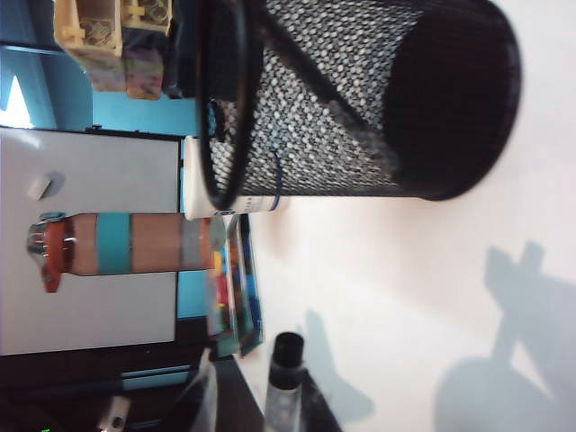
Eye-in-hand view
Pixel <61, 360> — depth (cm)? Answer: About 232.4cm.
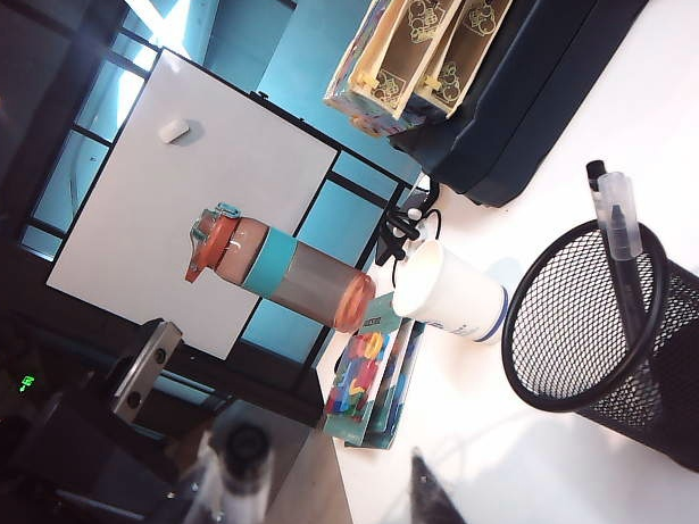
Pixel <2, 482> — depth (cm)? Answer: About 15.5cm.
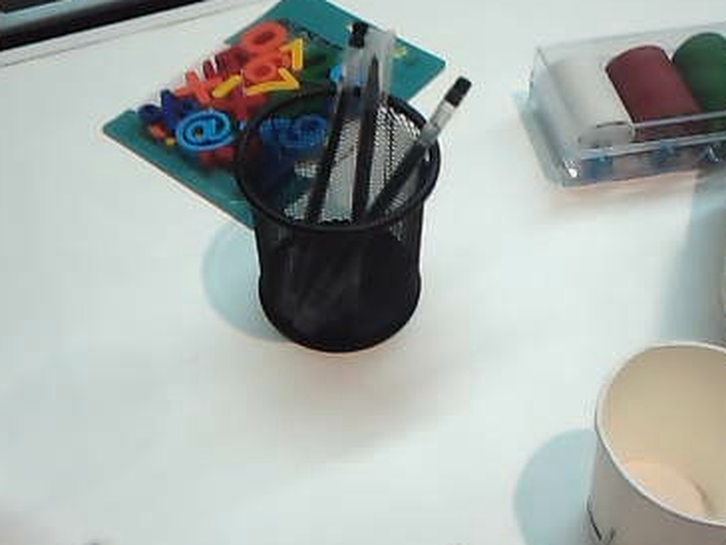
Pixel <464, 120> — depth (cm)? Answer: About 54.5cm.
